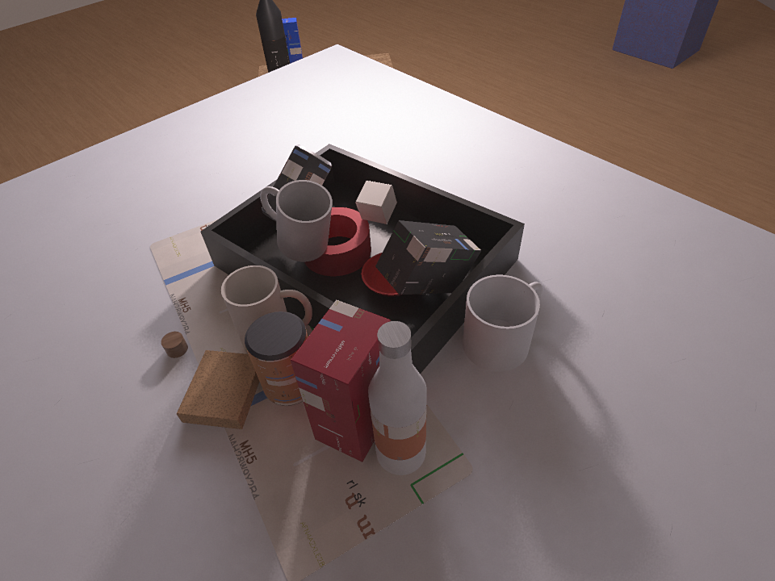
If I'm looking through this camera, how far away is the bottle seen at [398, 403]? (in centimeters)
51.2 centimeters
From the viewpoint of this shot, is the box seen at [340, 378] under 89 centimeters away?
yes
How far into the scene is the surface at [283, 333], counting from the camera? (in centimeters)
63.2 centimeters
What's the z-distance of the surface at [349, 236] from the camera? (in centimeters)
90.1 centimeters
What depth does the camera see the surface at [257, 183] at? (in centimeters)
103.1 centimeters
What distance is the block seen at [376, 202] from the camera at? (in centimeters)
81.6 centimeters
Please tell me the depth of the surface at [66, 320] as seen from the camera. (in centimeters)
81.1 centimeters
